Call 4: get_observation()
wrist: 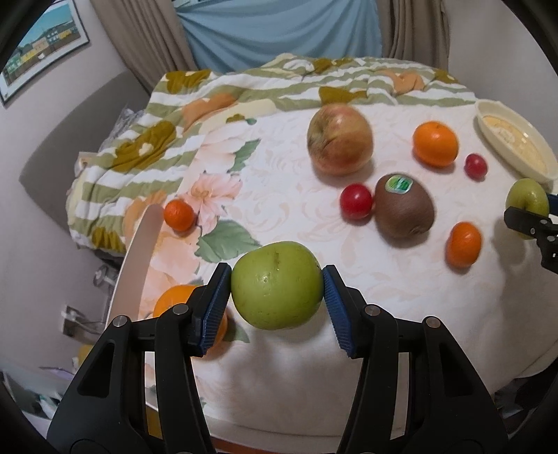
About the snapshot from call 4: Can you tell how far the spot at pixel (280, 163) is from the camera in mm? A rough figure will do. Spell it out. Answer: Two hundred fifty-two millimetres.
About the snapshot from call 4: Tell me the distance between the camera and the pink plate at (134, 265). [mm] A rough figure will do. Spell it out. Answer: One hundred eighty millimetres.
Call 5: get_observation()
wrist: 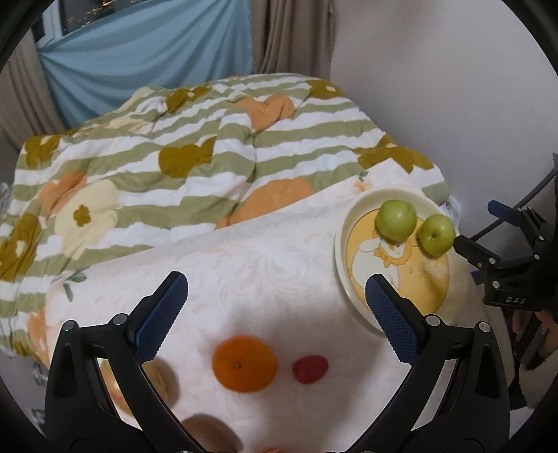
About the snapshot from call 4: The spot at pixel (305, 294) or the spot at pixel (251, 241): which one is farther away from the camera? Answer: The spot at pixel (251, 241).
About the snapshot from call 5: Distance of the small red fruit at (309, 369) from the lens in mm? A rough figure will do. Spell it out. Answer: One hundred fifty-five millimetres.
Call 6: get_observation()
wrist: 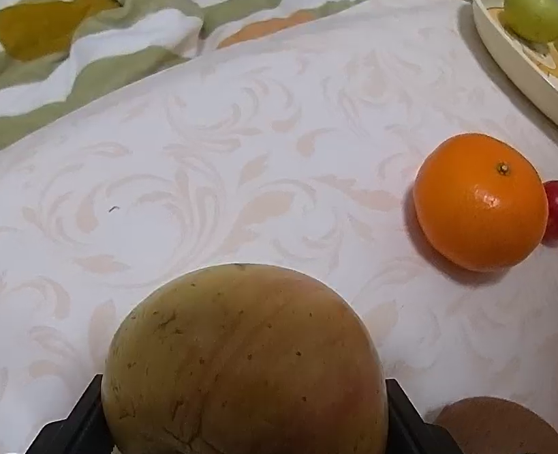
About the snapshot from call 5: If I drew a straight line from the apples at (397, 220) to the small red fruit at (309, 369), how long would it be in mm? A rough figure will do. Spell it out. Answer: One hundred eighty-three millimetres.
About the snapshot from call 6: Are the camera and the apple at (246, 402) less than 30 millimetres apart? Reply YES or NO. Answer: NO.
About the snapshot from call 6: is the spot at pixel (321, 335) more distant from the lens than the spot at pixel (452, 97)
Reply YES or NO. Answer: NO.
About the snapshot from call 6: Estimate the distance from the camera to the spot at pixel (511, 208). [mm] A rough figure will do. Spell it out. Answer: One hundred thirty-eight millimetres.
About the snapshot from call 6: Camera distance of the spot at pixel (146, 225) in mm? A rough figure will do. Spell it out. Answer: One hundred fifty-six millimetres.
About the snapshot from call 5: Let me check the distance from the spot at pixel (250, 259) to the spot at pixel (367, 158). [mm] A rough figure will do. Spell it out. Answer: Four hundred thirty-two millimetres.
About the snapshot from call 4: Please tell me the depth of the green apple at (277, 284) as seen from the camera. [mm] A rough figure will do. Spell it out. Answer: Ninety-one millimetres.
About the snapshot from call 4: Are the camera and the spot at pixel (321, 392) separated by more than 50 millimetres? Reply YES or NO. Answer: YES.
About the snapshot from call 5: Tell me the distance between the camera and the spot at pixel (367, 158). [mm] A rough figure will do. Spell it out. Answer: Five hundred seventeen millimetres.
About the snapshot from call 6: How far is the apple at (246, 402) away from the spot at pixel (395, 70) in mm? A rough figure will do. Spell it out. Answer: Two hundred fifteen millimetres.
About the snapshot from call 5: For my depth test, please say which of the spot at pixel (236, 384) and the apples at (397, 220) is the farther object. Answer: The apples at (397, 220).
